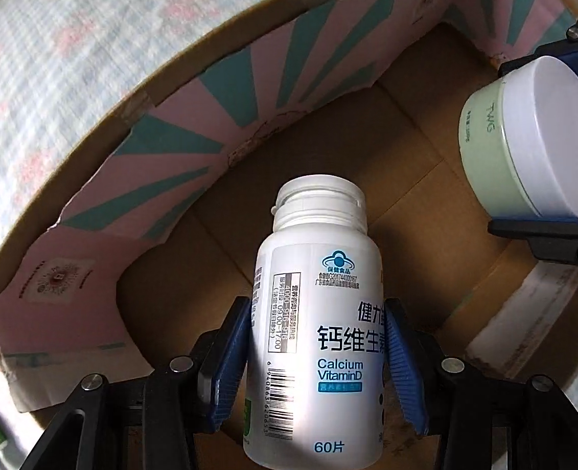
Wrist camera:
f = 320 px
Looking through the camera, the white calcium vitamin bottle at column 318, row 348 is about 8.8 cm away.
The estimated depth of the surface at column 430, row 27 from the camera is 16.3 cm.
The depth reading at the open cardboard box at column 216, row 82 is 9.3 cm.
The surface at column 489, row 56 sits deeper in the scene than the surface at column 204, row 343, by 6.7 cm.
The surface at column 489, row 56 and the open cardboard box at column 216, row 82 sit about 19.2 cm from each other.
